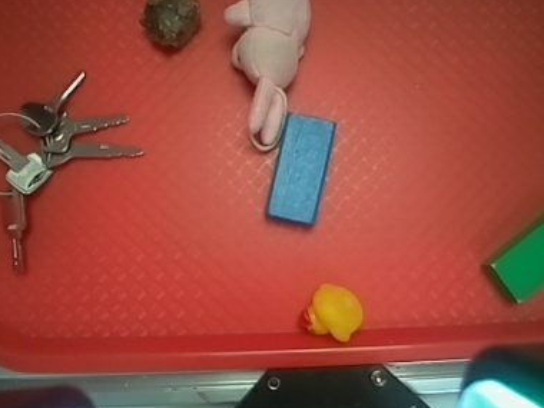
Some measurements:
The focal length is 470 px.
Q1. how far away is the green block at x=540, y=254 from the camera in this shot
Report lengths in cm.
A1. Approx. 26.5 cm.

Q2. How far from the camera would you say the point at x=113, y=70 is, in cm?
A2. Approx. 29.3 cm.

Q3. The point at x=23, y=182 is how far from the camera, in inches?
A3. Approx. 10.8 in.

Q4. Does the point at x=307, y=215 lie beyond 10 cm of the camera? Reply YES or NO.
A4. YES.

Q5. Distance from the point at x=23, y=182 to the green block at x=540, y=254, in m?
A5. Approx. 0.303 m.

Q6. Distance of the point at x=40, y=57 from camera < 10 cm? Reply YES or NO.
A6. NO.

